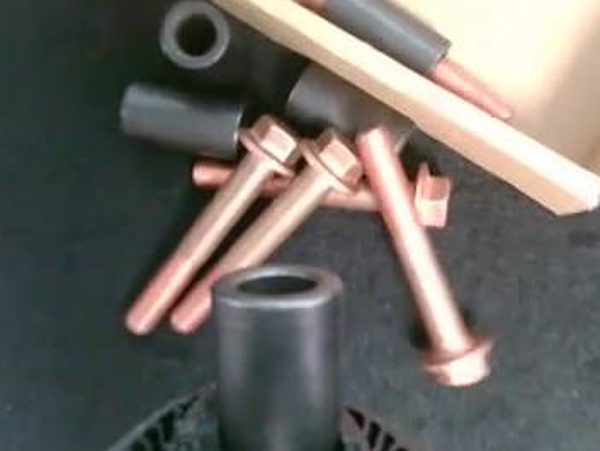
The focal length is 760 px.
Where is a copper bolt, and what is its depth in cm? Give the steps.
Pixel: (272, 147)
Edges: (157, 323), (284, 126)
Size in pixels = √((284 - 157)² + (323 - 126)²) = 234 px
Physical size ≈ 7.2 cm
Depth = focal length × physical size / size in pixels = 760 × 7.2 / 234 = 23.4 cm
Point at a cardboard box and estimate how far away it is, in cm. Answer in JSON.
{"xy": [585, 5], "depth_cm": 22.1}
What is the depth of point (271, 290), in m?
0.127
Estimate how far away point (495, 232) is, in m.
0.229
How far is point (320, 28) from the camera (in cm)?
18.7
